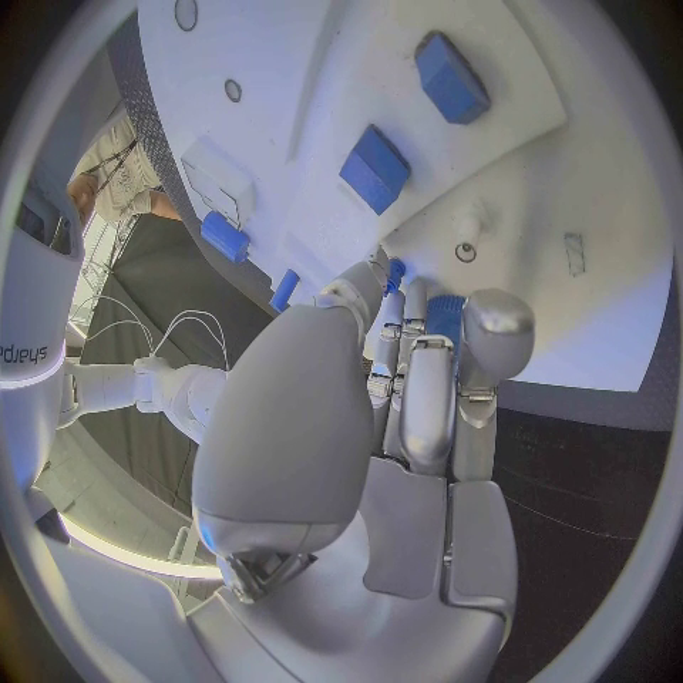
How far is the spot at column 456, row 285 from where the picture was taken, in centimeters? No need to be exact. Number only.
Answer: 10
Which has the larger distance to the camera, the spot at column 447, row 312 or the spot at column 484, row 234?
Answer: spot at column 447, row 312
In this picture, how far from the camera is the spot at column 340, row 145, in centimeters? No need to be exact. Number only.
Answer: 7
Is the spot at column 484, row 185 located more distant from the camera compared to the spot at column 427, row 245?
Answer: no
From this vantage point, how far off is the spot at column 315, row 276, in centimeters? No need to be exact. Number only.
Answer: 19
